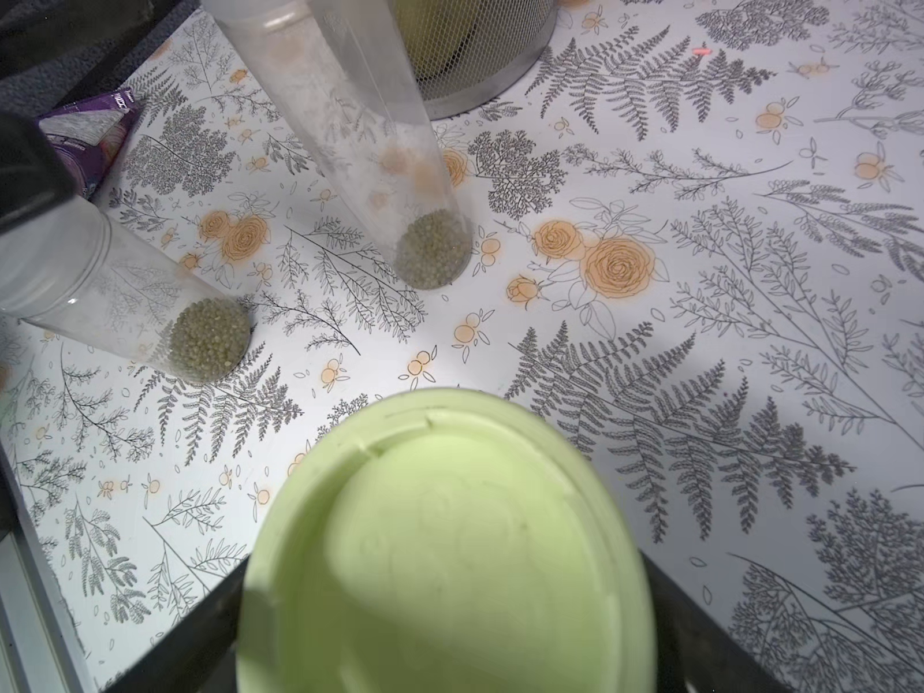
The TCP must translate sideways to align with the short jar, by 170 millimeters left.
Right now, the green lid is 25 millimeters from the gripper tips.
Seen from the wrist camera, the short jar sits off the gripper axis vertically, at 24 millimeters up.
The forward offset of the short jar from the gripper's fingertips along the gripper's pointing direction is 132 millimeters.
